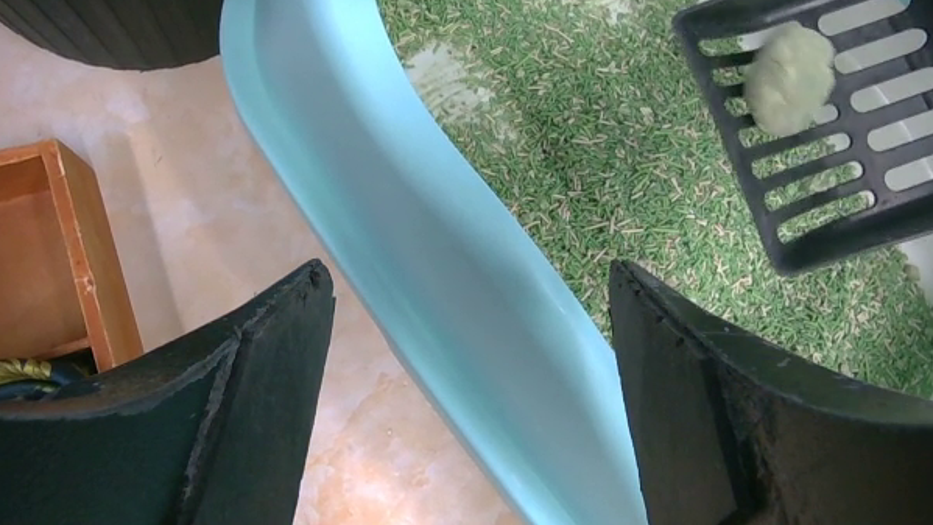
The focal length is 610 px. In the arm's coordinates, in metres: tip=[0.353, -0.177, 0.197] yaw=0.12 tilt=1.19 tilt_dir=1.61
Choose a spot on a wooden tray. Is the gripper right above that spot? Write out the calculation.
Wooden tray: pixel (42, 290)
Going straight down, the gripper lands at: (434, 311)
Offset right in the picture ≈ -0.171 m
Offset up in the picture ≈ 0.017 m
Picture right, in the arm's axes = (cos(yaw), sin(yaw)) = (cos(0.12), sin(0.12)) = (0.993, 0.120)
Picture up, in the arm's axes = (-sin(yaw), cos(yaw)) = (-0.120, 0.993)
Move = offset right × picture right + offset up × picture up = -0.171 × (0.993, 0.120) + 0.017 × (-0.120, 0.993) = (-0.172, -0.004) m
Goal = tip + move = (0.353, -0.177) + (-0.172, -0.004) = (0.181, -0.181) m
Length of the move = √((-0.172)² + (-0.004)²) = 0.172 m
Lined up (within 0.02 m)? 0.172 ≥ 0.02, so no
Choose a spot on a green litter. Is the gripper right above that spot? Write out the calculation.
Green litter: pixel (530, 30)
Going straight down, the gripper lands at: (434, 311)
Offset right in the picture ≈ 0.067 m
Offset up in the picture ≈ 0.183 m
Picture right, in the arm's axes = (cos(yaw), sin(yaw)) = (cos(0.12), sin(0.12)) = (0.993, 0.120)
Picture up, in the arm's axes = (-sin(yaw), cos(yaw)) = (-0.120, 0.993)
Move = offset right × picture right + offset up × picture up = 0.067 × (0.993, 0.120) + 0.183 × (-0.120, 0.993) = (0.045, 0.190) m
Goal = tip + move = (0.353, -0.177) + (0.045, 0.190) = (0.398, 0.013) m
Length of the move = √(0.045² + 0.190²) = 0.195 m
Lined up (within 0.02 m)? 0.195 ≥ 0.02, so no
